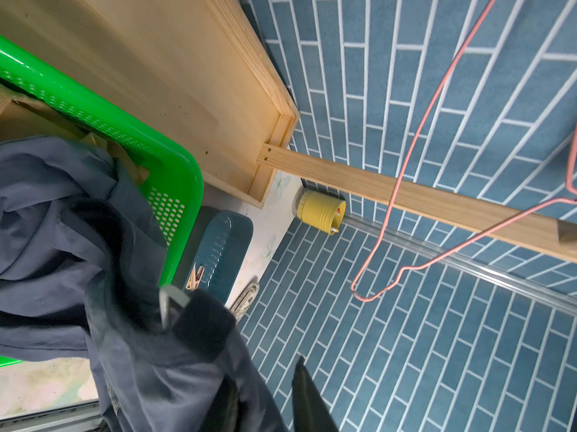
I need the approach-axis distance from the fingertips to the green basket at x=172, y=189. Report lengths in cm.

Approx. 28.8 cm.

How much lateral travel brings the tool tip in line with the green basket at x=172, y=189? Report lengths in cm.

Should be 14.1 cm left.

